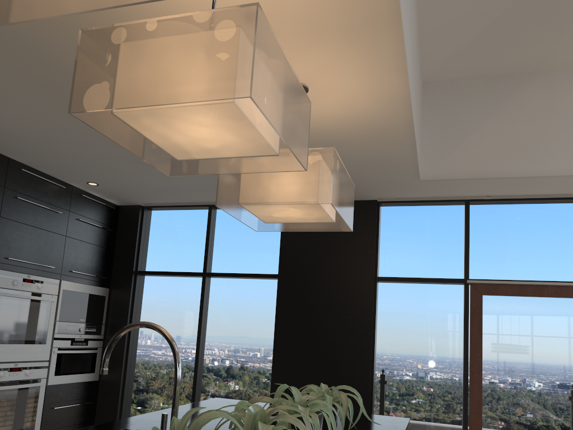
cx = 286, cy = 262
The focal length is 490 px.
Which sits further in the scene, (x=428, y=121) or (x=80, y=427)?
(x=80, y=427)

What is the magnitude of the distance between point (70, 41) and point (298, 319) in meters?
2.90

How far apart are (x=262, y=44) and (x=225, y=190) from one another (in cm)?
104

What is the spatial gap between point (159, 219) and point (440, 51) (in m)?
3.11

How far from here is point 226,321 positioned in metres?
4.78

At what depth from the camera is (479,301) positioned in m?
4.05

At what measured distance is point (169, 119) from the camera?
56.6 inches

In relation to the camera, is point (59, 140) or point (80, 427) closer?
point (59, 140)

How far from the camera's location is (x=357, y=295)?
4.34 metres

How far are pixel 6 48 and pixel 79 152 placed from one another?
1.39 m

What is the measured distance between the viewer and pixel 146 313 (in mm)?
5047

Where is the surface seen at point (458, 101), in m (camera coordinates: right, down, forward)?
(1.34, -1.25, 3.84)

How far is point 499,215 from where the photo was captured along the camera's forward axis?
4199 millimetres

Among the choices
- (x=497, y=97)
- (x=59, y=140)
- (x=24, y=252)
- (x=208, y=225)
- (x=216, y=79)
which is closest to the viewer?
(x=216, y=79)

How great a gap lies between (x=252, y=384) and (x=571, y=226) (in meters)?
3.05

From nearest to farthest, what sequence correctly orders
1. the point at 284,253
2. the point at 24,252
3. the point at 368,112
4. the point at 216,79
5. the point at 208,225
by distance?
1. the point at 216,79
2. the point at 368,112
3. the point at 24,252
4. the point at 284,253
5. the point at 208,225

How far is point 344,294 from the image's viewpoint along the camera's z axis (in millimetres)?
4378

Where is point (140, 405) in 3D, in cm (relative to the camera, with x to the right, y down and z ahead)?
(-145, 141, 490)

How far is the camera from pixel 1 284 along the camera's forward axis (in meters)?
3.83

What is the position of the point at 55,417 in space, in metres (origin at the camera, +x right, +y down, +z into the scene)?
(-2.06, 1.39, 4.40)

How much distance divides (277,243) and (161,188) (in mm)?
1189

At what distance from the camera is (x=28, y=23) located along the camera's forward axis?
214 cm

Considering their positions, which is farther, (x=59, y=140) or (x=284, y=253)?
(x=284, y=253)
